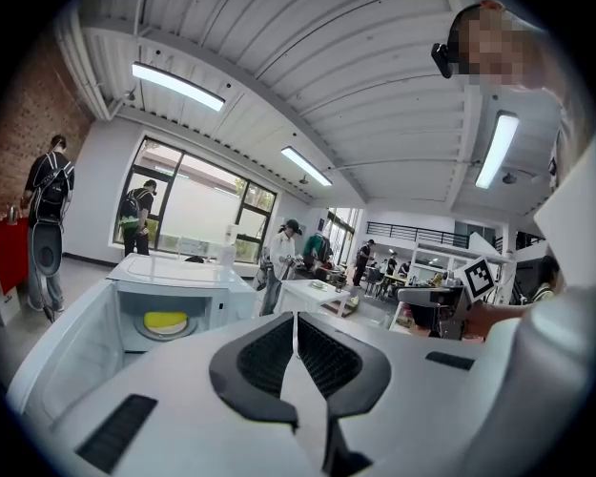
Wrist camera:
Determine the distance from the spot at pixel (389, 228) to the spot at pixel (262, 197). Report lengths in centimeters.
It comes to 571.5 centimeters.
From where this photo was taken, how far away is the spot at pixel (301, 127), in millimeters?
The depth is 1683 millimeters.
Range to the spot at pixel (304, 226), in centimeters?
I'd say 441.7 centimeters.
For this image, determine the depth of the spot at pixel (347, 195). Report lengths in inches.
About 150.8 inches from the camera.
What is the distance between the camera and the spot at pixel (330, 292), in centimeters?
Close to 174.6 centimeters.
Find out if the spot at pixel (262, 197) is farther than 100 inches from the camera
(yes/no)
yes
